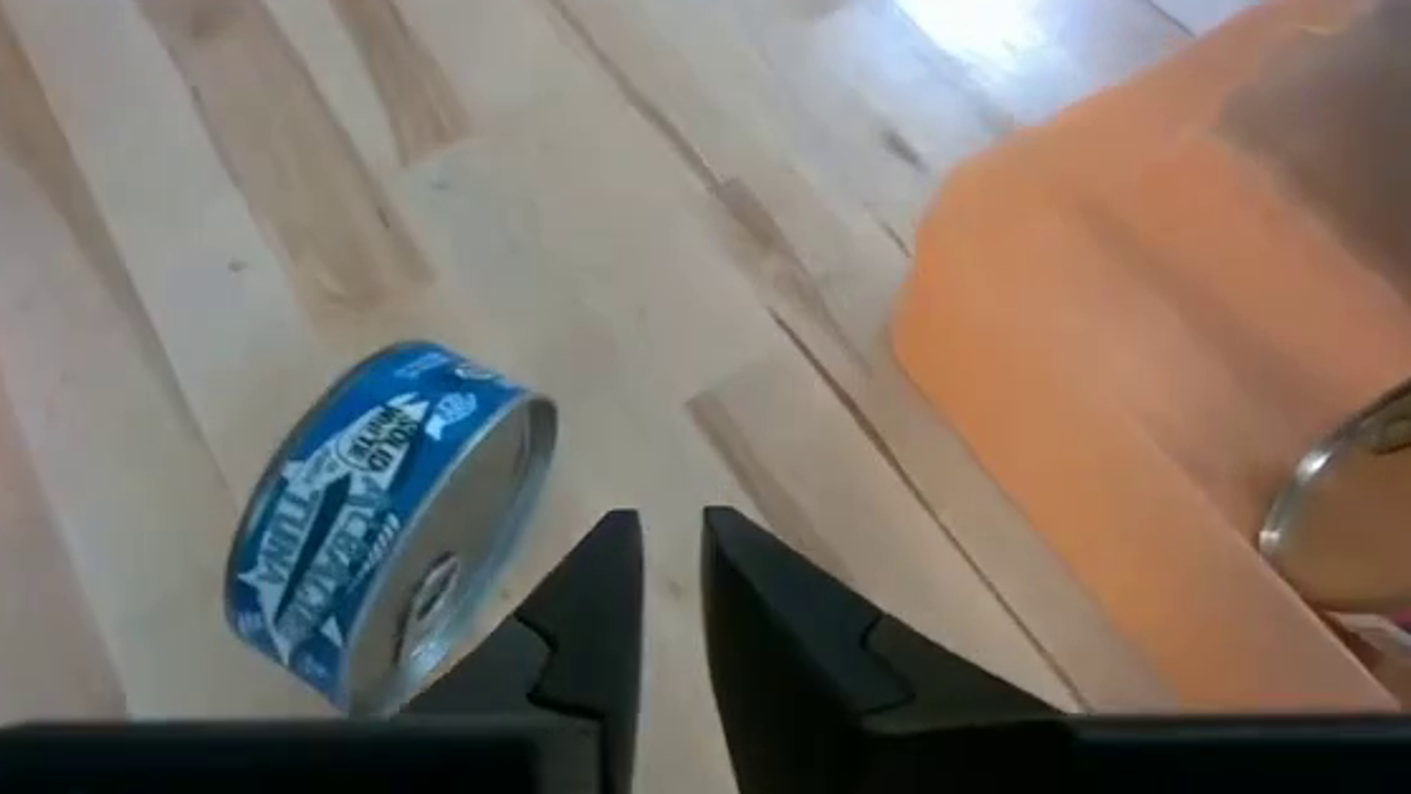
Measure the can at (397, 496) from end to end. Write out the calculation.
True span: about 7.4 cm
Edges: (294, 671), (476, 365)
Span in the image = sqrt((476 - 294)^2 + (671 - 365)^2) = 356 px
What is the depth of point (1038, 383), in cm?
20.6
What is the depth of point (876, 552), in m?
0.242
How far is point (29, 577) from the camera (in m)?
0.229
